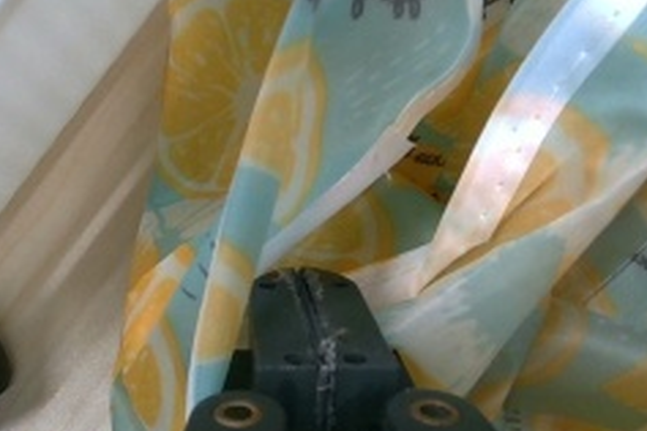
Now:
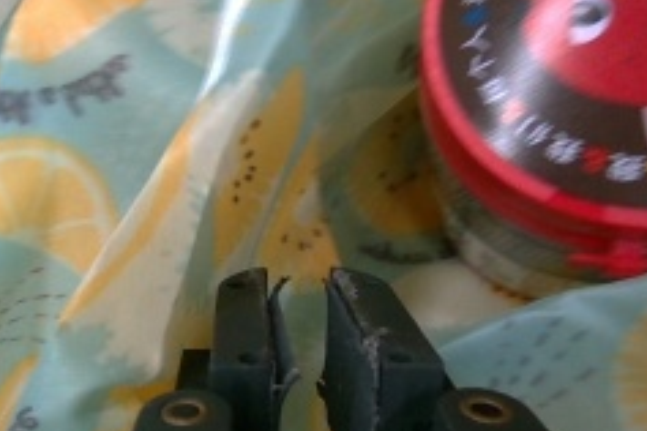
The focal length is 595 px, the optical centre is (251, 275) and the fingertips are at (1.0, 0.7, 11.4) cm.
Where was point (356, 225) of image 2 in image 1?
[633, 225]
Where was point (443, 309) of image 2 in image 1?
out of view
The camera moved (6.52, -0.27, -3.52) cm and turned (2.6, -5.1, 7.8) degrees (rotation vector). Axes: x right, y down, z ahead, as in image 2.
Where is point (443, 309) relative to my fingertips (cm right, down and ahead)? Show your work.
Same point in image 1: out of view, so can't triangulate
Depth ≈ 13.3 cm
Right of the camera = (x − centre x) × depth ÷ focal length = (443 − 251) × 13.3 ÷ 595 = 4.3 cm
Down from the camera = (y − centre y) × depth ÷ focal length = (309 − 275) × 13.3 ÷ 595 = 0.8 cm
From the fingertips = (right, down, depth) − fingertips = (4.3, 0.8, 13.3) − (1.0, 0.7, 11.4) = (3.3, 0.1, 1.9) cm
If I closed now, would that point be between the fingertips? no
